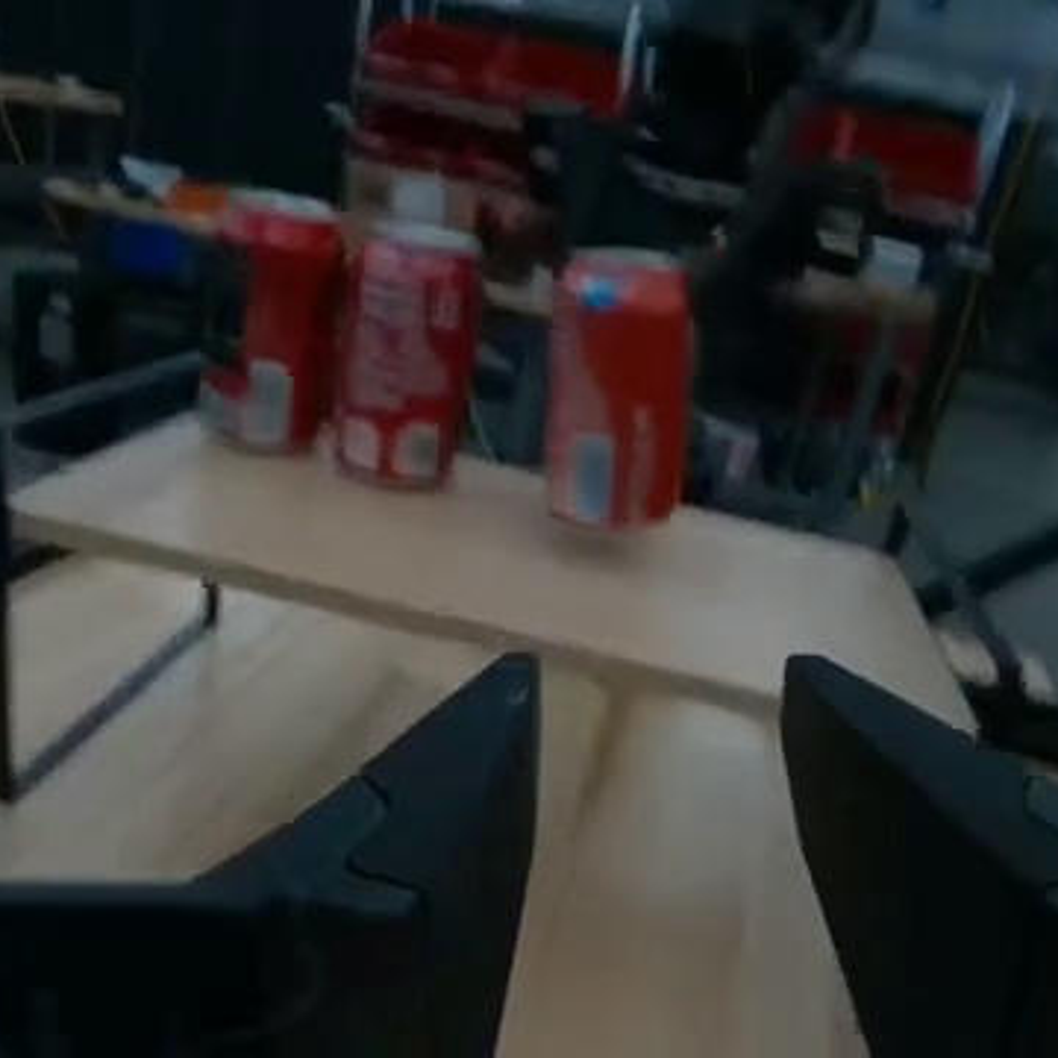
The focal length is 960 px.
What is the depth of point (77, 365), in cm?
281.6
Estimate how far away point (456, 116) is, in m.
3.413
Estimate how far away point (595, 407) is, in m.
0.418
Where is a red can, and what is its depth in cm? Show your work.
Location: (618, 321)
Edge pixels: (613, 527), (626, 252)
Size in the image = √((626 − 613)² + (527 − 252)²) = 275 px
True size ≈ 12.2 cm
Depth = focal length × true size ÷ size in the image = 960 × 12.2 ÷ 275 = 42.6 cm
